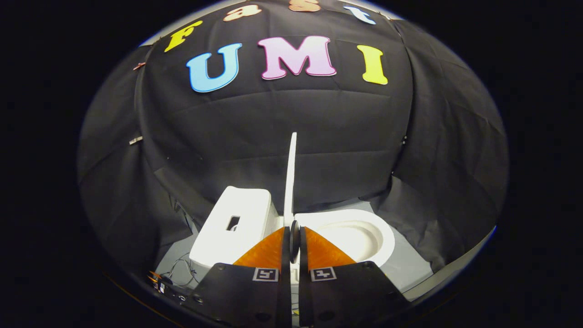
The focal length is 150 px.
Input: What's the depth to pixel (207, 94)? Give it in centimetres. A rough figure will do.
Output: approximately 61 cm
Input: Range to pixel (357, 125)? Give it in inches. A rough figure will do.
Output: approximately 31 in
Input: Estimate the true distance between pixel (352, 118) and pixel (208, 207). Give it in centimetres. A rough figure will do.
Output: approximately 142 cm
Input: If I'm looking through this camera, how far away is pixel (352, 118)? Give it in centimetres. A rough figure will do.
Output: approximately 76 cm
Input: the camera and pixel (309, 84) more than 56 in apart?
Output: nope
